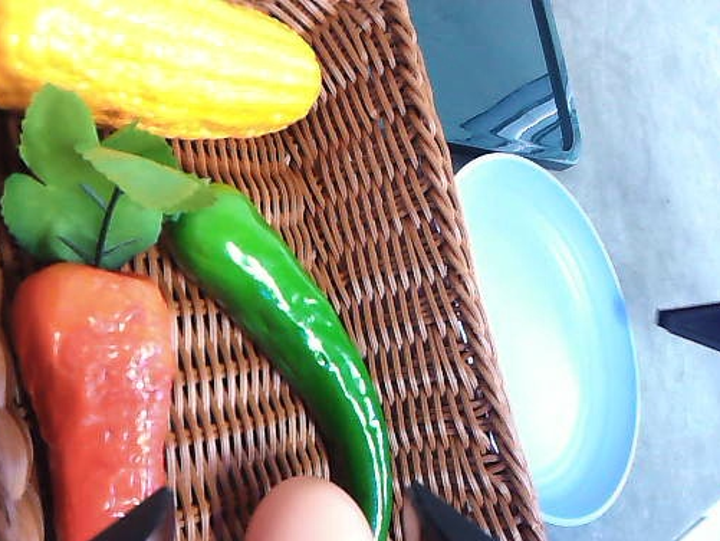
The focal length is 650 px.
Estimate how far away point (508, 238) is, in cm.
39.0
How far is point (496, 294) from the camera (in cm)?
37.4
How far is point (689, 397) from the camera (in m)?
0.53
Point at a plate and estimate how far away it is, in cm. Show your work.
Position in the image: (554, 301)
Edge pixels: (515, 156), (607, 507)
Span in pixels = √((607 - 515)² + (507 - 156)²) = 363 px
Real span ≈ 20.7 cm
Depth = focal length · real span / span in pixels = 650 · 20.7 / 363 = 37.1 cm
